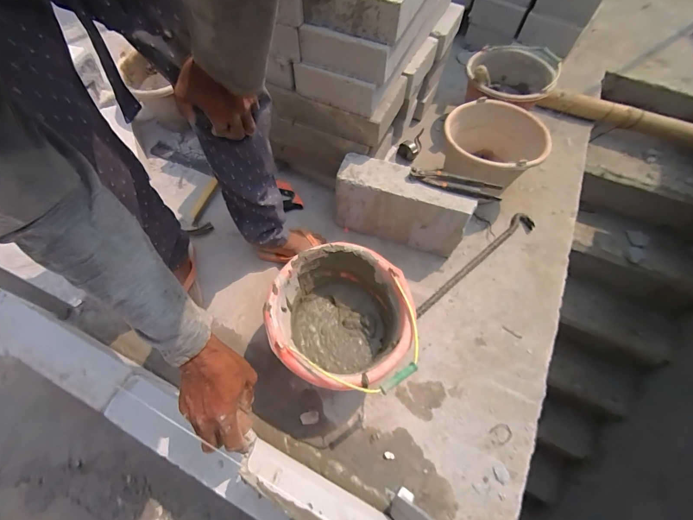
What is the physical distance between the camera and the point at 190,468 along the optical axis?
20.04 inches

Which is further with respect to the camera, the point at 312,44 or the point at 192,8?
the point at 312,44

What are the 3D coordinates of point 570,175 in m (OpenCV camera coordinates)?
(0.762, -0.287, 1.125)

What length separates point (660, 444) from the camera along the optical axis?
1493 mm

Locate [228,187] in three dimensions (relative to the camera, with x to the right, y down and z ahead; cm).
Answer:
(-25.4, -15.5, 71.2)

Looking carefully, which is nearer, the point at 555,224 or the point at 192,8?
the point at 192,8

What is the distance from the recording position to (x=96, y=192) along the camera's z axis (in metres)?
0.332

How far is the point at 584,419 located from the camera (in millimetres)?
1772

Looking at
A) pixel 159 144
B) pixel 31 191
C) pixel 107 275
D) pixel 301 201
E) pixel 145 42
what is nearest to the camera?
pixel 31 191

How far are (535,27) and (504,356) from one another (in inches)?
50.65

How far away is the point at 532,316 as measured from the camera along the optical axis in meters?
0.882

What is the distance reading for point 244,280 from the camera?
35.15 inches

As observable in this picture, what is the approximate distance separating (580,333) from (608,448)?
601 mm

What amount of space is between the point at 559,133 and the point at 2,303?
1.829 meters

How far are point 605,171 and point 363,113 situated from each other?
138.5 centimetres

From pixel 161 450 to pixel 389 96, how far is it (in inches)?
33.51

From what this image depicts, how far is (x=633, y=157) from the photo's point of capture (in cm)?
156.5

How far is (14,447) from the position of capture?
0.704m

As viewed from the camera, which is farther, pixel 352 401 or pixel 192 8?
pixel 352 401

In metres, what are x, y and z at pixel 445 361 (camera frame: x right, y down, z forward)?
(0.241, 0.249, 0.806)

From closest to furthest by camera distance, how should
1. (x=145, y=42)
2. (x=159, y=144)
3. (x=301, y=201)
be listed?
(x=145, y=42) → (x=301, y=201) → (x=159, y=144)

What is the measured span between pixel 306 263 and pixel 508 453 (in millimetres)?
601

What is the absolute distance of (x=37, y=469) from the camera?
0.686 metres
